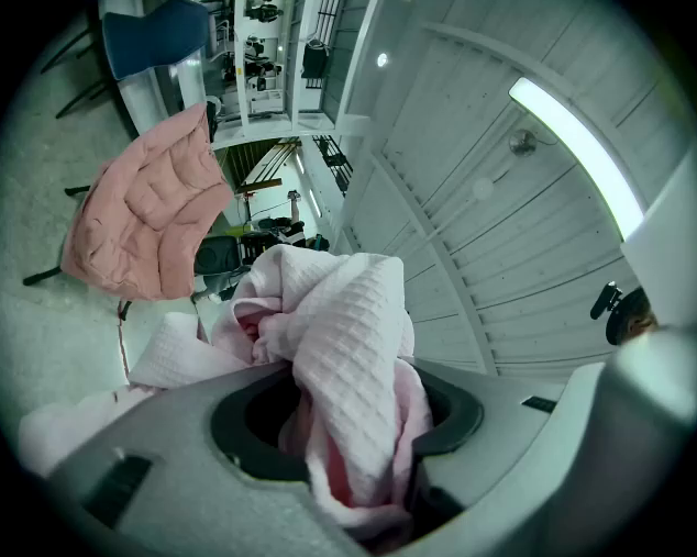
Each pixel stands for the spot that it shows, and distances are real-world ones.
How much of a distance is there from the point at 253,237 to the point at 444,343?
2725mm

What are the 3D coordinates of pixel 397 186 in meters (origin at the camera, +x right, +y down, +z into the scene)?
(0.658, -1.241, 1.999)

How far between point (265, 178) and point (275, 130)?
3541 millimetres

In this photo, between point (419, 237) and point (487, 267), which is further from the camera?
point (419, 237)

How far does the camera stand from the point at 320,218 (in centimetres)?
480.3

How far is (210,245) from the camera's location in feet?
3.473

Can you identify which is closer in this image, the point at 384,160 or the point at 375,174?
the point at 384,160

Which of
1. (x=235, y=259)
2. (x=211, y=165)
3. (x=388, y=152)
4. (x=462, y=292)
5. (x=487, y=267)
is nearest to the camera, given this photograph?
(x=211, y=165)

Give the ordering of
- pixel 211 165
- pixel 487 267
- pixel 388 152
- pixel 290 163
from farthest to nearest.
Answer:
pixel 290 163 → pixel 388 152 → pixel 487 267 → pixel 211 165

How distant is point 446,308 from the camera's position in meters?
2.035

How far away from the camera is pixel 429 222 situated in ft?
6.191

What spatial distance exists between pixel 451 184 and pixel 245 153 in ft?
15.413

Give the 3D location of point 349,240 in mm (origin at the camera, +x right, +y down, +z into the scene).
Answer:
(13, -938, 3950)

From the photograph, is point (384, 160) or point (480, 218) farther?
point (384, 160)

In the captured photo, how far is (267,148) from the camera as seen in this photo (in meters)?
3.892

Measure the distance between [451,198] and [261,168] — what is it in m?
5.013

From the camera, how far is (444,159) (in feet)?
4.590

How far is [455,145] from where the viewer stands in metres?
1.217

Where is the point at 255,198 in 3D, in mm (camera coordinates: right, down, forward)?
(-2881, -2487, 4431)

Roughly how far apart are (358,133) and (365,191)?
3.951 ft

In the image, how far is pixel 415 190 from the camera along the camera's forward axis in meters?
1.941

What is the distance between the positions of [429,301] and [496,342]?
1059mm

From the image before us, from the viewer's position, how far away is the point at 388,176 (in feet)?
6.700
